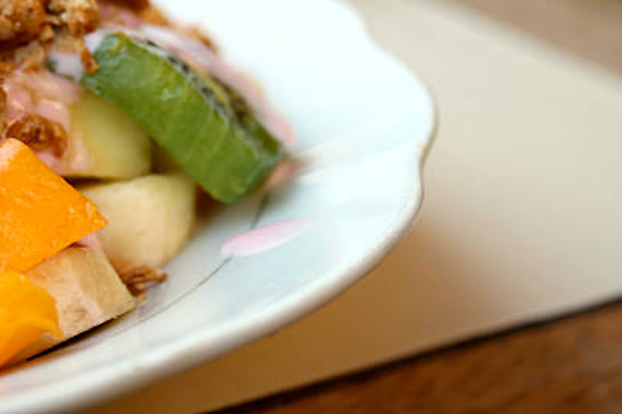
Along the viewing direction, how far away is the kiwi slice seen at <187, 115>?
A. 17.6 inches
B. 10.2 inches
B
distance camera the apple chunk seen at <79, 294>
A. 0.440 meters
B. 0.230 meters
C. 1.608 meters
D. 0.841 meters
B
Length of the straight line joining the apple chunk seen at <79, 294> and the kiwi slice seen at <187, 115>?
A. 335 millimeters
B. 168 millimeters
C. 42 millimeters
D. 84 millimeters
C
